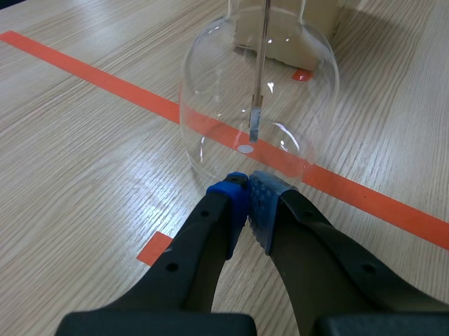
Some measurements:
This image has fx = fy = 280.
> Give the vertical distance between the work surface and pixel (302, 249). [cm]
About 7.3 centimetres.
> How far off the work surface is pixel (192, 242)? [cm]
About 8.2 centimetres.
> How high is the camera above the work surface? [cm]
About 15.5 centimetres.
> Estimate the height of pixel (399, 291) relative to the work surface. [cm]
About 9.3 centimetres.
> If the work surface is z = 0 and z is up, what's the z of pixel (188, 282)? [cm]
About 9.0 centimetres.
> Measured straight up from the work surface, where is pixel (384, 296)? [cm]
About 9.4 centimetres.
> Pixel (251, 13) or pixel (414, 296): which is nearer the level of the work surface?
Pixel (251, 13).
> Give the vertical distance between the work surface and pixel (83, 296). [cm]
About 0.0 centimetres.
